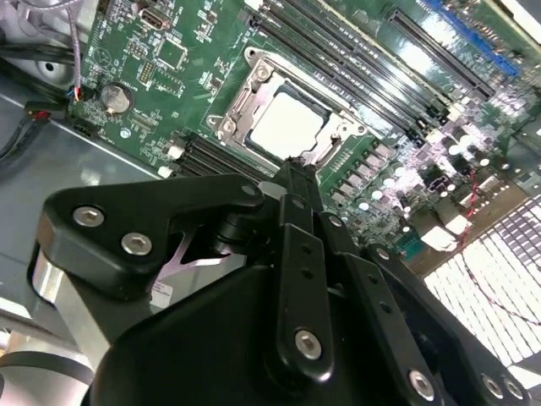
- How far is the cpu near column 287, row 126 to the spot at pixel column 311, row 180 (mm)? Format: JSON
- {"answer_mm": 94}
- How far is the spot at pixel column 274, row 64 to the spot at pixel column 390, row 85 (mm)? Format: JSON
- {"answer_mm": 79}
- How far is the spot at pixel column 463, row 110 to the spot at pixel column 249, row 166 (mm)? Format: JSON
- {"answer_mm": 154}
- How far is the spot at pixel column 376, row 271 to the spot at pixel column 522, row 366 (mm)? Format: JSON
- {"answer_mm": 159}
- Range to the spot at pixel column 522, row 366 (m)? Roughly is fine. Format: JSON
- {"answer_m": 0.19}
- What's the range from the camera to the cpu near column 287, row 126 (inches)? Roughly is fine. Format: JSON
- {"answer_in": 9}
